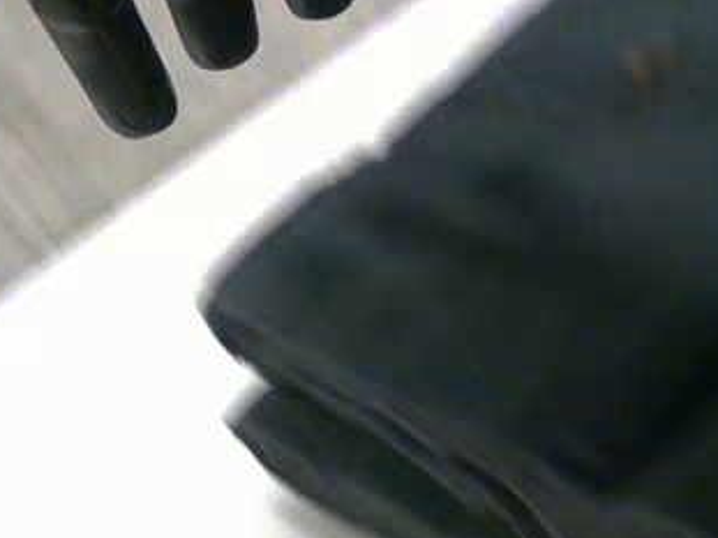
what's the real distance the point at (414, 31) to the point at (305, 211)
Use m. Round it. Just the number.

0.44

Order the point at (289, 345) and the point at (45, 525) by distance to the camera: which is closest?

point at (289, 345)

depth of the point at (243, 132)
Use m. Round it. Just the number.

0.66

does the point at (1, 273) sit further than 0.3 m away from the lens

Yes.

